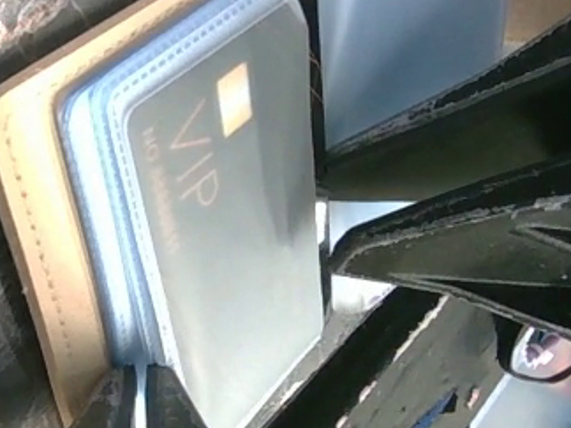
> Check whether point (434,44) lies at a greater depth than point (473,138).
Yes.
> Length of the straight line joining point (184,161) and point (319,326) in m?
Around 0.079 metres.
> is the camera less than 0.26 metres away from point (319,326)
Yes.
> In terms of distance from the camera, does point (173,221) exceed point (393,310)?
No.
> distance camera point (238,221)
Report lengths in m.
Around 0.149 metres.
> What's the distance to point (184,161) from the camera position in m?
Around 0.130 metres.
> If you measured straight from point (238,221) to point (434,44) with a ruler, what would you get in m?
Around 0.079 metres.
